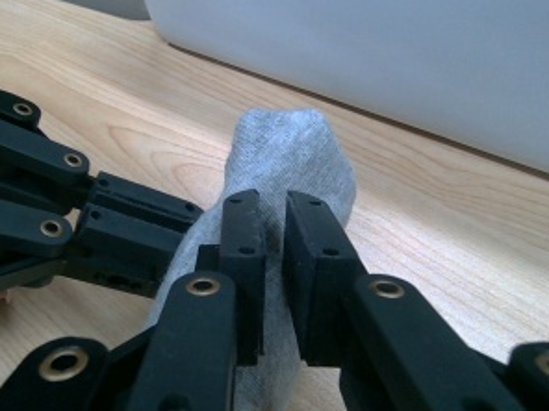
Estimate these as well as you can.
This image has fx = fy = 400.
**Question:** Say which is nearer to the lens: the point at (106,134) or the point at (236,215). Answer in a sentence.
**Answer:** It's the point at (236,215).

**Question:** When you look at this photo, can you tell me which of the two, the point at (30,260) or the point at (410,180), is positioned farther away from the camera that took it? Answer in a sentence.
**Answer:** It's the point at (410,180).

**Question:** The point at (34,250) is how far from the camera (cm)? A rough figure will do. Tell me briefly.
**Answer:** About 9 centimetres.

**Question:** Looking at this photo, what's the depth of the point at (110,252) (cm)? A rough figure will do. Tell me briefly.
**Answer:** 10 centimetres from the camera.

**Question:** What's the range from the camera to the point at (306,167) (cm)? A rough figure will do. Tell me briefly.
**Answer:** 10 centimetres from the camera.

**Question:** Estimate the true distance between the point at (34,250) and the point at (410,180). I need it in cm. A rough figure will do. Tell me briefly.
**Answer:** 14 centimetres

